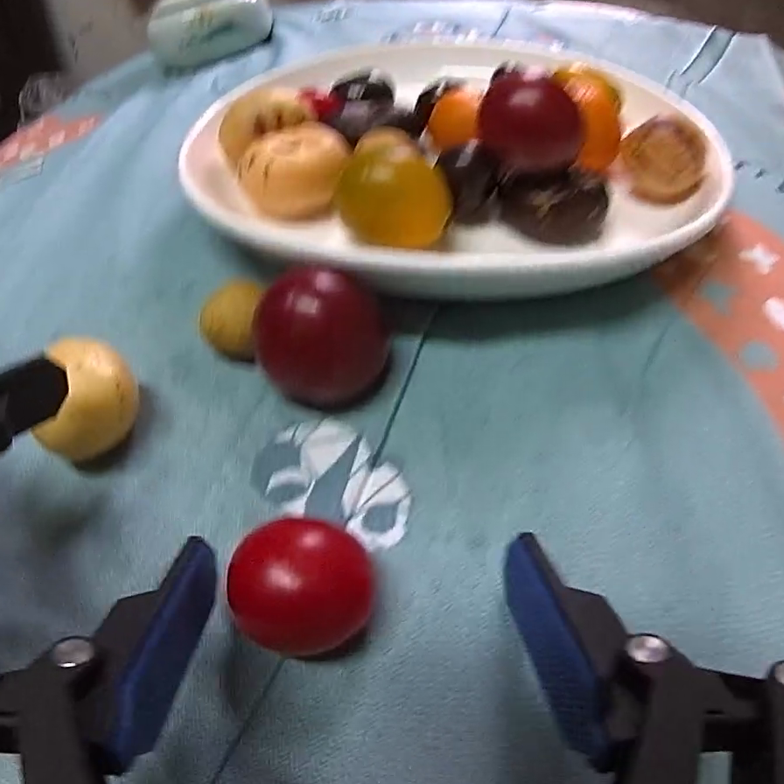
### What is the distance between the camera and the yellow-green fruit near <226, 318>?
It's roughly 0.170 m from the lens.

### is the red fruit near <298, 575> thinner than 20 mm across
no

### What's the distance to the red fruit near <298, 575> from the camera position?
Looks like 0.105 m.

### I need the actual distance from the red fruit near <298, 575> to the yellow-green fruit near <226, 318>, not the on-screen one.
Around 0.096 m, point to point.

